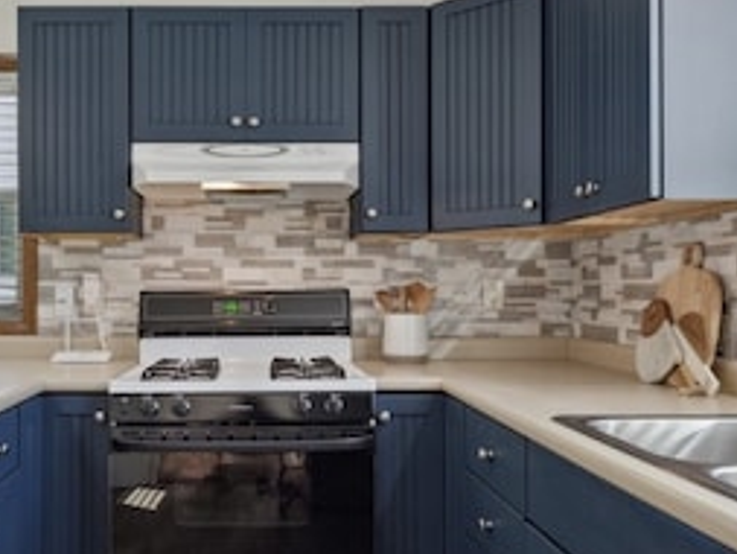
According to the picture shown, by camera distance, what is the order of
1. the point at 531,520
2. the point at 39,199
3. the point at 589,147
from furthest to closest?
the point at 39,199
the point at 589,147
the point at 531,520

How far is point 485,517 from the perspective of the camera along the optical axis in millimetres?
2111

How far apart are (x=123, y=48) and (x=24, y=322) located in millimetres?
1077

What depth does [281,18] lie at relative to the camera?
2769 mm

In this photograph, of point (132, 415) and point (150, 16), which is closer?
point (132, 415)

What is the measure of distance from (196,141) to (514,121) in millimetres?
1015

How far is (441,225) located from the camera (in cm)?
282

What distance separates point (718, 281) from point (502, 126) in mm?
793

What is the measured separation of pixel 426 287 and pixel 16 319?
5.05 feet

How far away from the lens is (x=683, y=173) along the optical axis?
1.90 metres

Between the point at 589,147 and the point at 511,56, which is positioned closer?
the point at 589,147

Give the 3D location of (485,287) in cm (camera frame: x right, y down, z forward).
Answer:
(41, 4, 316)

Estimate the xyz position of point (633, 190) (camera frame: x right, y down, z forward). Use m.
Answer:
(0.58, -0.19, 1.98)

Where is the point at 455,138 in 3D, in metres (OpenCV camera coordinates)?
(0.27, -0.45, 2.79)

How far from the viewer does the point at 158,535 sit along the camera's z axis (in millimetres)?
2259

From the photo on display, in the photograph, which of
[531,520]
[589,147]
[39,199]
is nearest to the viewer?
[531,520]

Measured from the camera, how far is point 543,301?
3.19 meters

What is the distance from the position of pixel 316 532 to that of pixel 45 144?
1.53 m

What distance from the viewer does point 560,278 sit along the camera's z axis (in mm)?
3205

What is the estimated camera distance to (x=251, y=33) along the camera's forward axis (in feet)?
9.02

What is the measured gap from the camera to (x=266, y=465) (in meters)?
2.30

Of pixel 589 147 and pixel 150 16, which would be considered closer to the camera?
pixel 589 147

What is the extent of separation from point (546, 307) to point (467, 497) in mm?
1107
